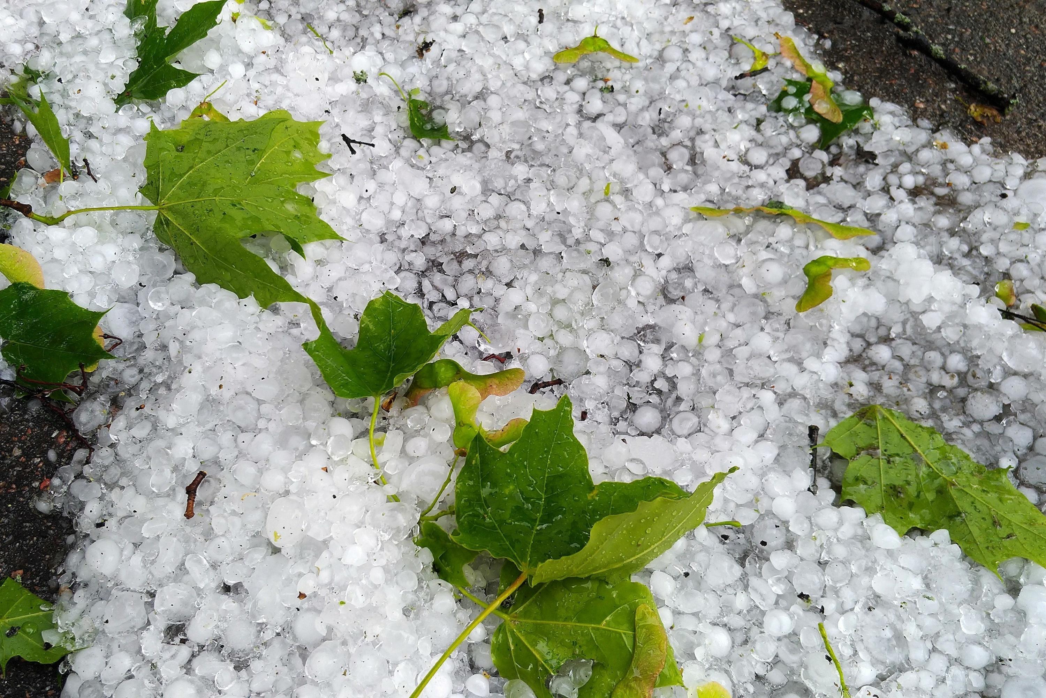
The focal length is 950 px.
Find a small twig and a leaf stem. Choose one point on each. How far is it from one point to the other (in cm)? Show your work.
Small twig: pixel (813, 456), depth ≈ 45.3 cm
Leaf stem: pixel (376, 450), depth ≈ 42.7 cm
Offset across the image ≈ 20.5 cm
Depth offset = 45.3 - 42.7 = 2.6 cm
Total distance = √(offset across the image² + depth offset²) = √(20.5² + 2.6²) = 20.7 cm
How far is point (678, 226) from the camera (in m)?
0.491
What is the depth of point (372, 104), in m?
0.517
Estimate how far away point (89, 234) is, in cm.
45.7
